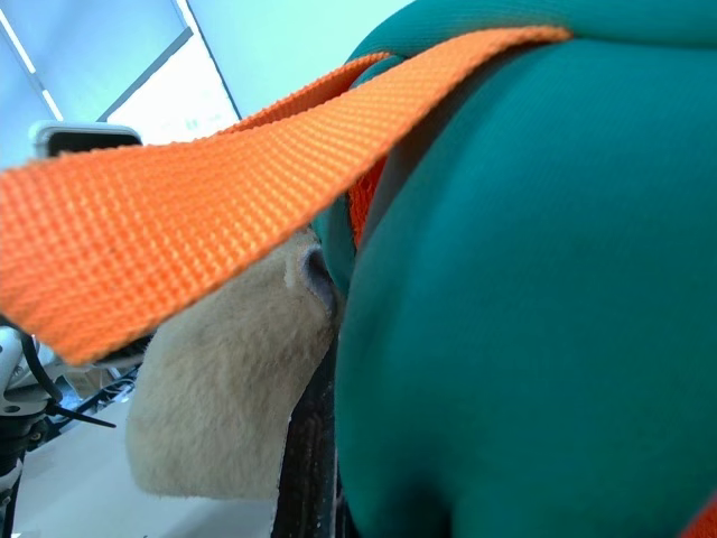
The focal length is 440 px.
How far is the orange strap at 223,202 from where the picture was taken? About 5.3 cm.
Is the distance from the camera to the point at 29,426 smaller than the distance from the camera to the point at 96,297? True or false? False.
From the viewpoint of this shot, is the point at 492,47 under 3 cm away? True or false? False.
